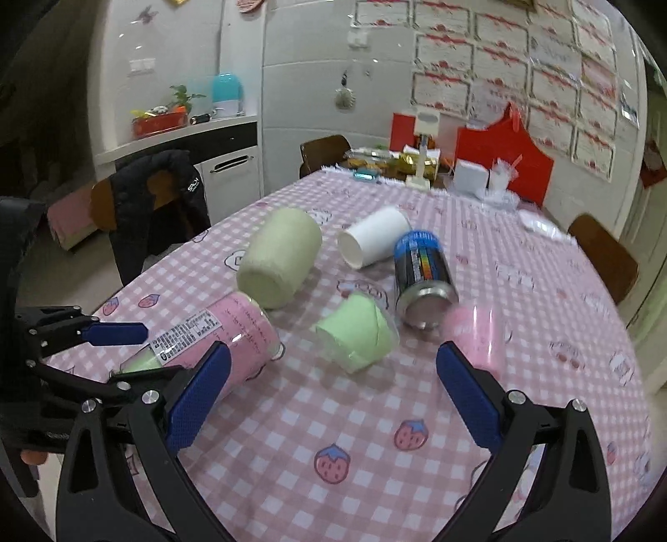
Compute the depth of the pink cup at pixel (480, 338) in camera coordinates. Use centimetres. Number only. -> 18.5
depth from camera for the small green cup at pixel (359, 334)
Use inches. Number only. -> 7.7
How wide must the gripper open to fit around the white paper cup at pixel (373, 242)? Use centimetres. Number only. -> 6.0
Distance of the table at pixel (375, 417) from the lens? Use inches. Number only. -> 7.3
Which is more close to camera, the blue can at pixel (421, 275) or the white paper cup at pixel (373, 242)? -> blue can
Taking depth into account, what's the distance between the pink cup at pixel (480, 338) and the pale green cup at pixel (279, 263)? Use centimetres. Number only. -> 19.5
